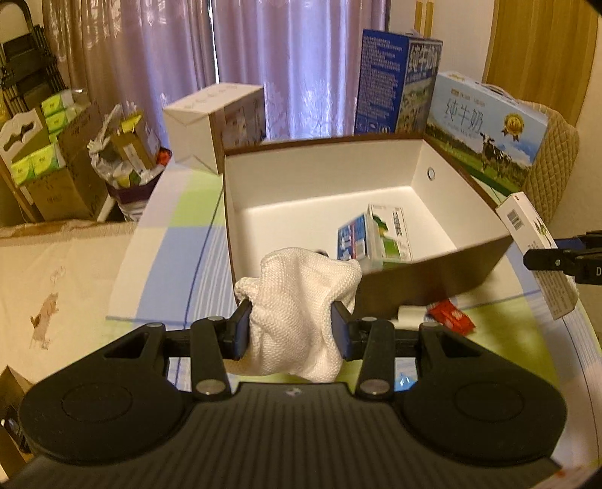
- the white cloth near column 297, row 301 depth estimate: 0.15 m
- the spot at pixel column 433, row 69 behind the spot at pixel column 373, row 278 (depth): 0.26 m
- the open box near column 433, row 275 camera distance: 0.27 m
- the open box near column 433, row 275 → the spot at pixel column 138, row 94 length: 1.65 m
